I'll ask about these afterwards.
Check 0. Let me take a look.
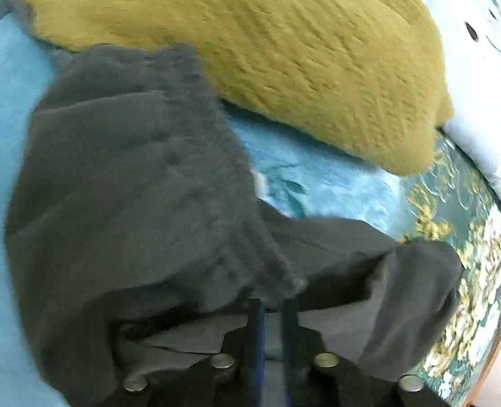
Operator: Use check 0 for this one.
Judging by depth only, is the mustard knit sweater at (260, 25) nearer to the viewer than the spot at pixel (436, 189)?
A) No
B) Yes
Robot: B)
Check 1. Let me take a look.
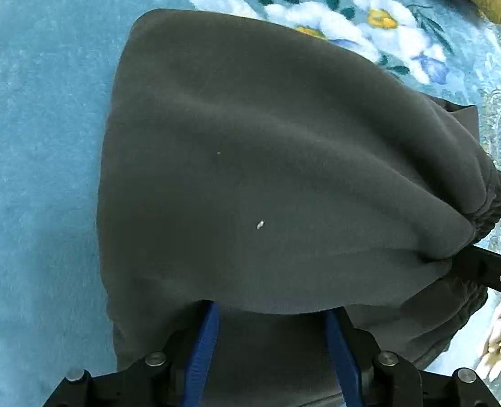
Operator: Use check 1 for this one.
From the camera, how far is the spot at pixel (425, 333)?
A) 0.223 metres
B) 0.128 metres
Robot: B)
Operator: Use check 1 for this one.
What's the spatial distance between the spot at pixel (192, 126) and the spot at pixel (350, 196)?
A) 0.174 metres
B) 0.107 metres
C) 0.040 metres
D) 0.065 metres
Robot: D)
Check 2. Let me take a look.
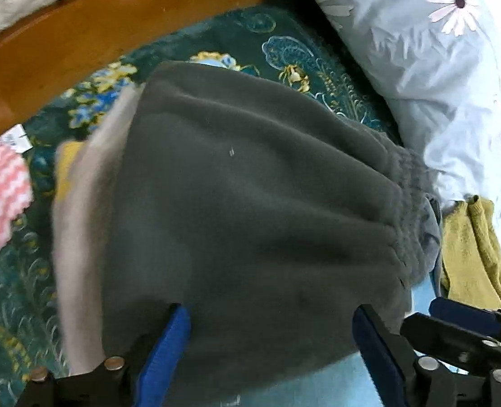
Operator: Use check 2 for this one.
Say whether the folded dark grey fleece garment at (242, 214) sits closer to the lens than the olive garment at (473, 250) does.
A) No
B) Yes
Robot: B)
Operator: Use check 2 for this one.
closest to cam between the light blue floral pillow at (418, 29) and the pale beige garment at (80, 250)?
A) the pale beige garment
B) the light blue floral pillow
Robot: A)
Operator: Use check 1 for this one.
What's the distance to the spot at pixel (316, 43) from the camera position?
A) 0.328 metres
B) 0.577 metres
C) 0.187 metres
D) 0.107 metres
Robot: D)
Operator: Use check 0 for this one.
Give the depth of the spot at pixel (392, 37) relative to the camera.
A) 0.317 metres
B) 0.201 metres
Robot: B)
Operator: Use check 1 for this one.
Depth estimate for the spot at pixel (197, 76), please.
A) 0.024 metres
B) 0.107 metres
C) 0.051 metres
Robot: B)
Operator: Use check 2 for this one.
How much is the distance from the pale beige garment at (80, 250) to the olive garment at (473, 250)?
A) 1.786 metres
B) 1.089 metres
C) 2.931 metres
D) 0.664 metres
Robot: D)
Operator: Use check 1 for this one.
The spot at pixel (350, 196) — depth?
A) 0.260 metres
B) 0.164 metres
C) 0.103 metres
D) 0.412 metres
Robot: C)
